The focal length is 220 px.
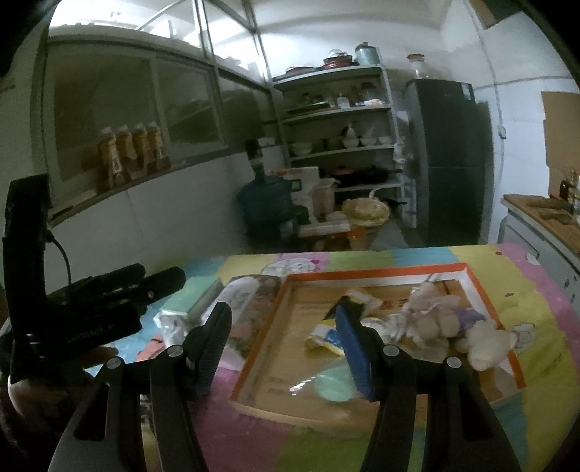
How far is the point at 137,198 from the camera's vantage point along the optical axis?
0.539 metres

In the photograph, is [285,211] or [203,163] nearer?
[203,163]

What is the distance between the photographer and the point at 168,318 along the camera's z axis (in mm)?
251

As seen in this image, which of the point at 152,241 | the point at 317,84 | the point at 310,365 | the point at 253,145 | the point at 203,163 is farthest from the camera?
the point at 317,84

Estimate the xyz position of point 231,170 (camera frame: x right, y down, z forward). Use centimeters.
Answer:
(-27.0, -39.1, 105.0)

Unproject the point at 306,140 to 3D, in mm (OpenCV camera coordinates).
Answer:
(201, -1043, 1983)

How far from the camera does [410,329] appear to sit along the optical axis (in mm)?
211

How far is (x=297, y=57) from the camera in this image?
1657 mm

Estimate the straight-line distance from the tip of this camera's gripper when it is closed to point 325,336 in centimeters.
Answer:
12.4

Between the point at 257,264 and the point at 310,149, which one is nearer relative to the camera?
the point at 257,264

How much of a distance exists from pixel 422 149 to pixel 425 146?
3.97 inches

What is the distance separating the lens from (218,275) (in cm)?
48.1

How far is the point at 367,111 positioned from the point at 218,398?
2.101 meters

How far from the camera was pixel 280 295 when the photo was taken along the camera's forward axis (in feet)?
1.049

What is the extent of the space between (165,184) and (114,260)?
31.0 cm

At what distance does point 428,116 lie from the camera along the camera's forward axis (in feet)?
3.961

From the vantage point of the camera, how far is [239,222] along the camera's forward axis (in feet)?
3.598

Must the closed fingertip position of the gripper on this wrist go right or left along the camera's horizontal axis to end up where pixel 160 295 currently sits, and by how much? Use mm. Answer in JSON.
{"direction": "left", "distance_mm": 89}

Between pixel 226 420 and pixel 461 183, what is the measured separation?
2057mm

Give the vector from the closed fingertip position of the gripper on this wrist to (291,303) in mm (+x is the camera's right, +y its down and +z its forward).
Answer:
(8, 48, 209)

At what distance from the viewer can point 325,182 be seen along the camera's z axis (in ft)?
4.643

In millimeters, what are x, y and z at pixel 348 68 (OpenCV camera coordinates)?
(519, -1488, 1349)

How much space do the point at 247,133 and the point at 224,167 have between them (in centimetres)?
62.3

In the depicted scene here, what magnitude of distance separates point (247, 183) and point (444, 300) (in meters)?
1.148

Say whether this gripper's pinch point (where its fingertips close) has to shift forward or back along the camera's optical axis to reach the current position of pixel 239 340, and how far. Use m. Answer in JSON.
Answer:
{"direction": "forward", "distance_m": 0.095}

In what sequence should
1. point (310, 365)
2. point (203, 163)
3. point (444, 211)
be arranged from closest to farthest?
point (310, 365)
point (203, 163)
point (444, 211)

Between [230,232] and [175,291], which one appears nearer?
[175,291]
